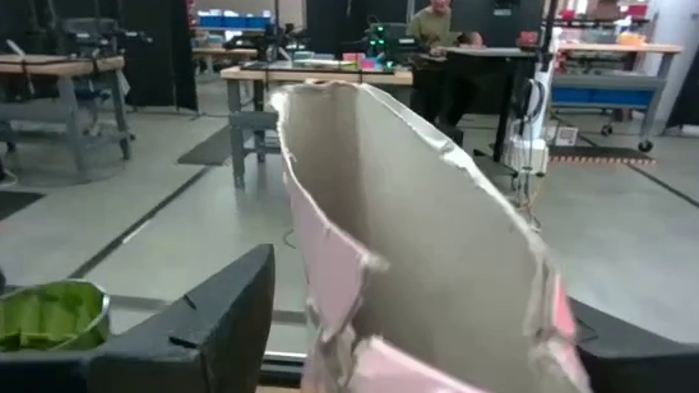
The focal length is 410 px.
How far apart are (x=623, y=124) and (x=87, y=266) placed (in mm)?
5188

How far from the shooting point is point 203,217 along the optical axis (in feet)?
8.230

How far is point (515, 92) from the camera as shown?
10.375 feet

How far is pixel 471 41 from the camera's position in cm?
289.1

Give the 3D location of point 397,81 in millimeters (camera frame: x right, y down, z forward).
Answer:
(295, -719, 2603)

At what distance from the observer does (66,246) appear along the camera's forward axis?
6.962 ft

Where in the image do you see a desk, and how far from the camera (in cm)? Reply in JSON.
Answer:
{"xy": [482, 52], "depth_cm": 276.5}

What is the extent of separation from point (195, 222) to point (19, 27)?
261.7 cm

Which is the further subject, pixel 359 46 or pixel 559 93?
pixel 559 93

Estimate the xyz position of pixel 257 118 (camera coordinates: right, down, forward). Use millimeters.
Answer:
(-618, -523, 2745)

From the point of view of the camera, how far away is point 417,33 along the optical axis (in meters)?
3.068

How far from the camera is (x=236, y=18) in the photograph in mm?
4617

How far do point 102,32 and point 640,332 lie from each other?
386.5 centimetres

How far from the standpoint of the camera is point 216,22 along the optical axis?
4671 millimetres

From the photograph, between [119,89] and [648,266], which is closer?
[648,266]

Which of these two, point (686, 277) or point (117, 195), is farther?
point (117, 195)

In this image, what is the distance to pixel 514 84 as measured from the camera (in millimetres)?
3142

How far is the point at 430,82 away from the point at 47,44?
2967mm

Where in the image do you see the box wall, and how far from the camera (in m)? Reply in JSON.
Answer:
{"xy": [550, 326], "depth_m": 0.069}
